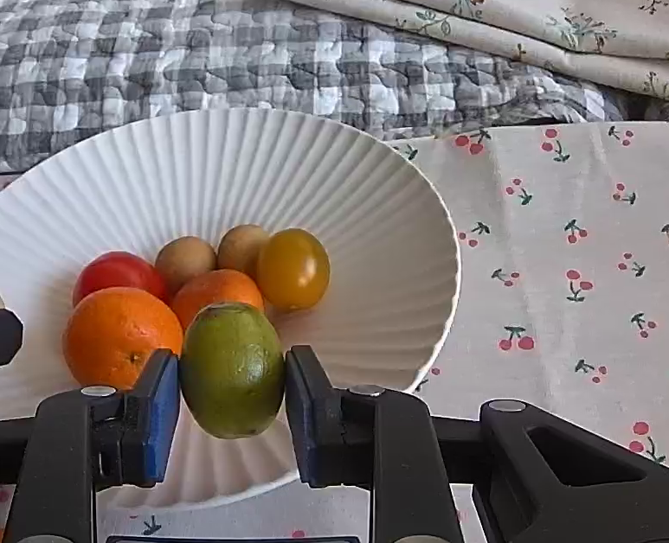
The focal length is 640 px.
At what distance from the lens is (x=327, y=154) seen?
0.295 m

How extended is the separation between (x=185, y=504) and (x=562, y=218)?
214 millimetres

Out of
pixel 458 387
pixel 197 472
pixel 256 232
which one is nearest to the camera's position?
pixel 197 472

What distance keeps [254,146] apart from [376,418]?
0.233m

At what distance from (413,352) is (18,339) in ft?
0.421

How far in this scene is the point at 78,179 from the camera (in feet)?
0.968

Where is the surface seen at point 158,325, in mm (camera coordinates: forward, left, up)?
(214, 59, -19)

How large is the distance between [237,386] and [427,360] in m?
0.085

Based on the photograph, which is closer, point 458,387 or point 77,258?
point 458,387

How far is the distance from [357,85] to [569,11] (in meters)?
0.156

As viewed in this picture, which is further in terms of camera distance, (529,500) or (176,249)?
(176,249)

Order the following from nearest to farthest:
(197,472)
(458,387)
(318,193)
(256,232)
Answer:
(197,472) < (458,387) < (256,232) < (318,193)

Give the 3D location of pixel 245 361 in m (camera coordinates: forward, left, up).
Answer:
(0.130, 0.018, -0.019)

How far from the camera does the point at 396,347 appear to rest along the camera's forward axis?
8.47 inches

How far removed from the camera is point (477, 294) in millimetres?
273

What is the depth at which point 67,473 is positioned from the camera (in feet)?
0.233

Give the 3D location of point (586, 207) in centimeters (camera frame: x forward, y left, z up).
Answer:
(29.4, -12.2, 2.8)

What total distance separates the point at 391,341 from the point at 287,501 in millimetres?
65

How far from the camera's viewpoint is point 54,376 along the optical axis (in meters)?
0.230

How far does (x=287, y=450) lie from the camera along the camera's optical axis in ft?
0.613

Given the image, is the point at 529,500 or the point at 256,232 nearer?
the point at 529,500

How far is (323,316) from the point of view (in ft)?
0.821

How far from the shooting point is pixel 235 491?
0.562 feet
